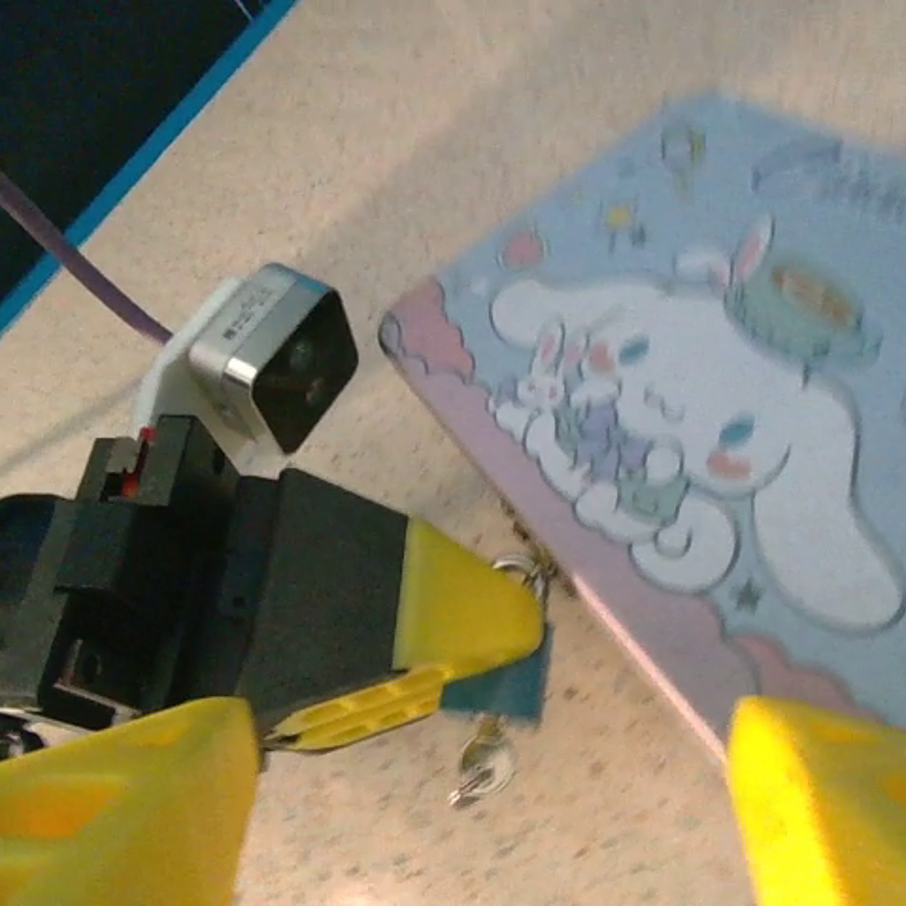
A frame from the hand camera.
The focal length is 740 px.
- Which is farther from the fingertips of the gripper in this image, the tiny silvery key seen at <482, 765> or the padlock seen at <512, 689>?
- The tiny silvery key
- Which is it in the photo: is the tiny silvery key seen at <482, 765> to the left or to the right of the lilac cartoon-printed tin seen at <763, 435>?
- Left
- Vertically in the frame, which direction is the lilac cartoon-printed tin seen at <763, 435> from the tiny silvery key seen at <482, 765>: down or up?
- Up
